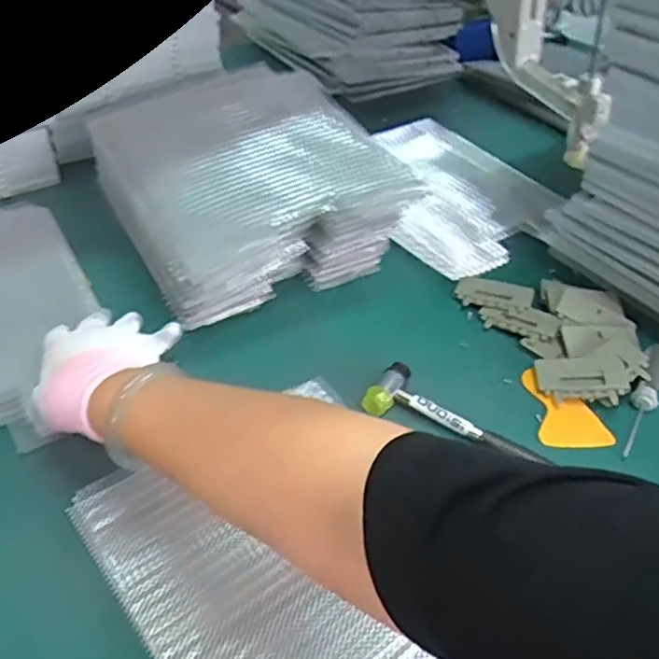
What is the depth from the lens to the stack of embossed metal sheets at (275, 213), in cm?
73.6
